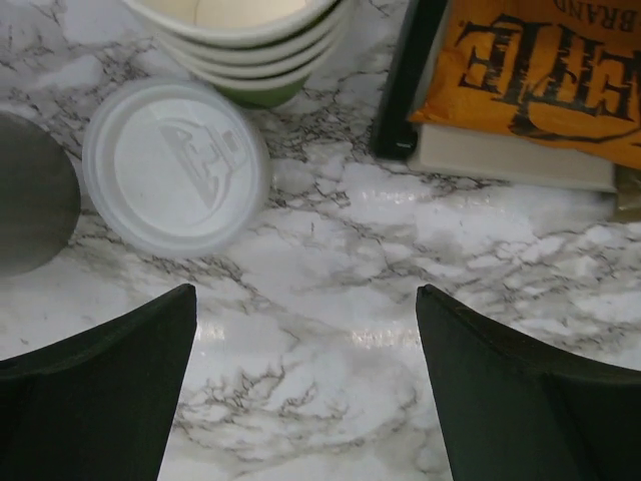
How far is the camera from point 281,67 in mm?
142

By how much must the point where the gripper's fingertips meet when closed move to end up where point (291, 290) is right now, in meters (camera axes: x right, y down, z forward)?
(-0.016, 0.013, 0.128)

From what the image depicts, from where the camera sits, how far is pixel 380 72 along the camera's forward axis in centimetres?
26.7

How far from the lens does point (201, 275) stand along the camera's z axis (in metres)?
0.269

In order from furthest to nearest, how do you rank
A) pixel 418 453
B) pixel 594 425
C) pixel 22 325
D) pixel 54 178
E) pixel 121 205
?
pixel 418 453, pixel 22 325, pixel 54 178, pixel 121 205, pixel 594 425

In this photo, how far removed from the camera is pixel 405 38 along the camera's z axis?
8.05 inches

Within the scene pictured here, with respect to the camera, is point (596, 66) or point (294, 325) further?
point (294, 325)

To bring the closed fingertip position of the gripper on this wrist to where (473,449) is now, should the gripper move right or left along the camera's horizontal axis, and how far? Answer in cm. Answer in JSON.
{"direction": "right", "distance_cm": 4.3}

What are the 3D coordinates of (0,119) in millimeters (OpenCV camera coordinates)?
(-180, -70, 217)

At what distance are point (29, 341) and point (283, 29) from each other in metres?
0.271

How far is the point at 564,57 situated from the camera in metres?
0.209

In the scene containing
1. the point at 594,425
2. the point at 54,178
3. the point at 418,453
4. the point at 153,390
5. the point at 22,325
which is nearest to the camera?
the point at 594,425

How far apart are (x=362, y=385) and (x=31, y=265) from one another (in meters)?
0.234

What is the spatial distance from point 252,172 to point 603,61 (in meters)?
0.203

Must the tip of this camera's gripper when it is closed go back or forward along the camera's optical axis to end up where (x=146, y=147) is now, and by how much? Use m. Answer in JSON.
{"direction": "forward", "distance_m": 0.059}

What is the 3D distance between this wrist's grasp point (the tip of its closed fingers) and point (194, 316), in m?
0.043

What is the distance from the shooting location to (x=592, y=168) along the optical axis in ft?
0.857

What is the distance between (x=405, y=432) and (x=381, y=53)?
0.278m

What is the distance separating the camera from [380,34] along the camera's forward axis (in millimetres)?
263

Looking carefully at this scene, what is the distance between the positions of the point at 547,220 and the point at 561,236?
0.70 inches

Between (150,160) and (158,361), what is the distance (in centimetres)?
13.3

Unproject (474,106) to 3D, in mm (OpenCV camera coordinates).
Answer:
(85, -78, 219)

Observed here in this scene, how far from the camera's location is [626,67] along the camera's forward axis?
21.8 cm

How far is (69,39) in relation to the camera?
242mm

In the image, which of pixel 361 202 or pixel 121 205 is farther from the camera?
pixel 361 202

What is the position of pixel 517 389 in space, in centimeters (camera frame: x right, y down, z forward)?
(3.7, 2.7, 7.3)

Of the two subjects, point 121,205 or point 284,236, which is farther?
point 284,236
